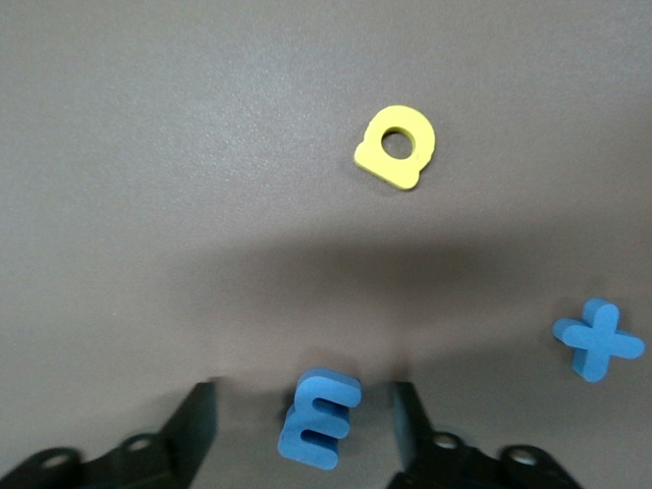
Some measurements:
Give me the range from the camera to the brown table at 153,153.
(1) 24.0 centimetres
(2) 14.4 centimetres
(2)
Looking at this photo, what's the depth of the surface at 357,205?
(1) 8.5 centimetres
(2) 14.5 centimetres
(2)
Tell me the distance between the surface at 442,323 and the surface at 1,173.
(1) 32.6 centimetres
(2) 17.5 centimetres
(2)
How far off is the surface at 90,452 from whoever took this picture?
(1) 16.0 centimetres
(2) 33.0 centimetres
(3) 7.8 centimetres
(1)
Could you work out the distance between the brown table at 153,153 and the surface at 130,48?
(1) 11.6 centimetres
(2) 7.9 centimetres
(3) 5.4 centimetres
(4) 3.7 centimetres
(4)
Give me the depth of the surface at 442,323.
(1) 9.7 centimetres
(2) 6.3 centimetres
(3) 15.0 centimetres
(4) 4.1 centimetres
(3)
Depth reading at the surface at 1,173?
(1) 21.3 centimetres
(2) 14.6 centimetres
(2)
